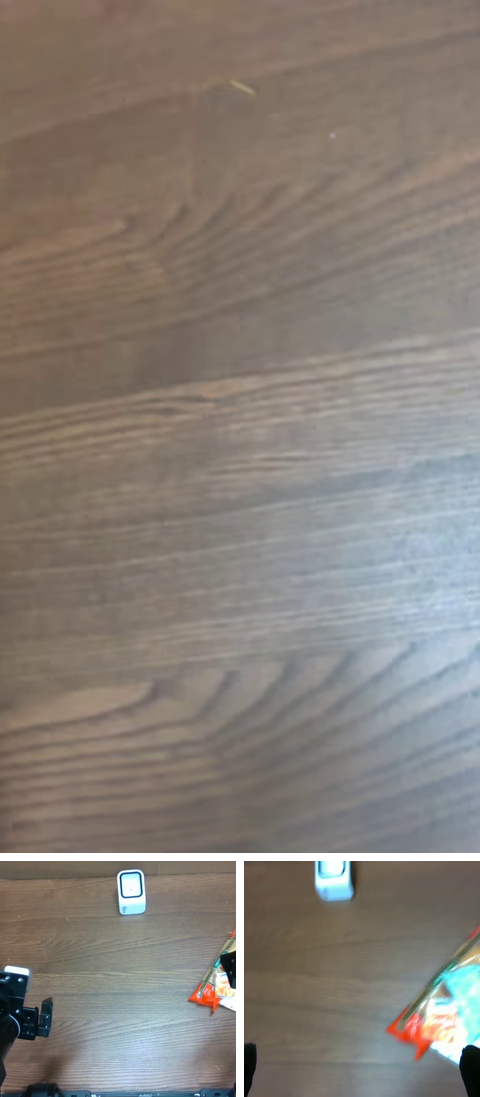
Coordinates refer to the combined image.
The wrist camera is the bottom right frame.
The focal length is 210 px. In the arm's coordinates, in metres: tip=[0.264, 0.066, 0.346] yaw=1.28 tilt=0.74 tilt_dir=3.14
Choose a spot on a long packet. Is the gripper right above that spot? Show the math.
Long packet: pixel (416, 1033)
Where the gripper would land: (401, 1042)
Error right in the image ~ 0.028 m
Error up in the image ~ 0.017 m
Image right, in the arm's axes = (cos(yaw), sin(yaw)) = (cos(1.28), sin(1.28)) = (0.287, 0.958)
Image up, in the arm's axes = (-sin(yaw), cos(yaw)) = (-0.958, 0.287)
Move = error right * image right + error up * image up = 0.028 * (0.287, 0.958) + 0.017 * (-0.958, 0.287) = (-0.008, 0.032) m
Target = tip + move = (0.264, 0.066) + (-0.008, 0.032) = (0.256, 0.098) m
Distance to move = sqrt((-0.008)**2 + 0.032**2) = 0.033 m
Lined up (within 0.02 m)? 0.033 >= 0.02, so no
